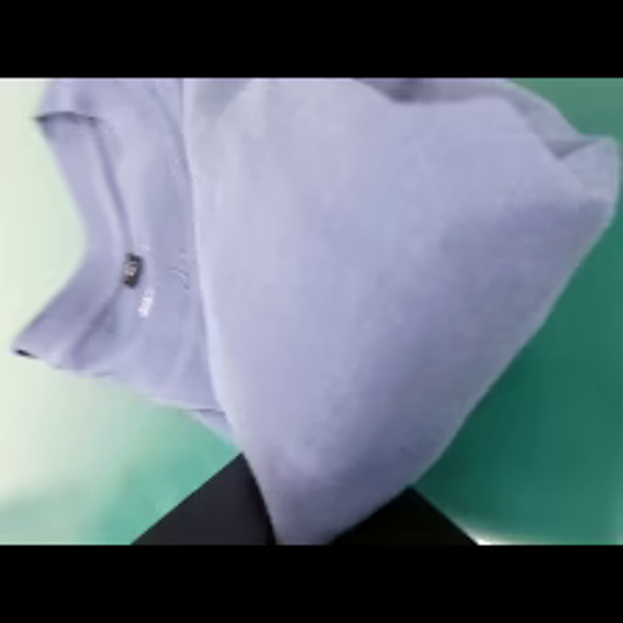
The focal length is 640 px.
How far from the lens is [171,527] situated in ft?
0.355

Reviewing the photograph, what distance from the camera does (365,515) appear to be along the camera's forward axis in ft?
0.386

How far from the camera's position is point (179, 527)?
0.108 metres

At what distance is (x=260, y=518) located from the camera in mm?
112
